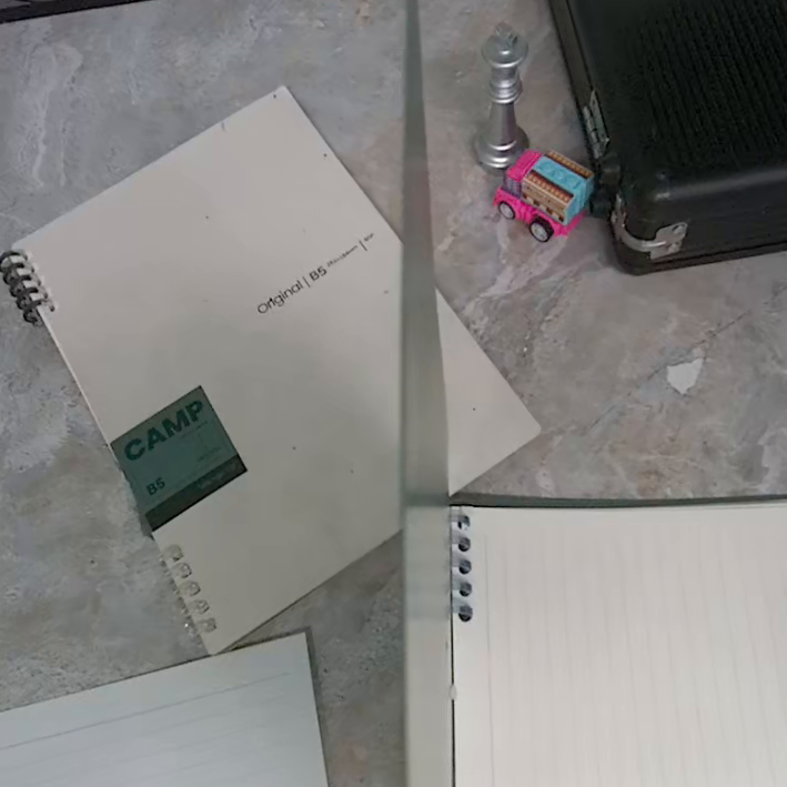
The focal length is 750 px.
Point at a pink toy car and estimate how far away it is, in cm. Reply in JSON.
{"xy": [547, 184], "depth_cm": 38.2}
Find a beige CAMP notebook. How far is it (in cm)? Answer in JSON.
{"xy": [207, 286], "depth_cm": 41.5}
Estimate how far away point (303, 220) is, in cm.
42.4
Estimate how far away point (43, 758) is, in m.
0.337
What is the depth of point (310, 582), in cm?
35.4
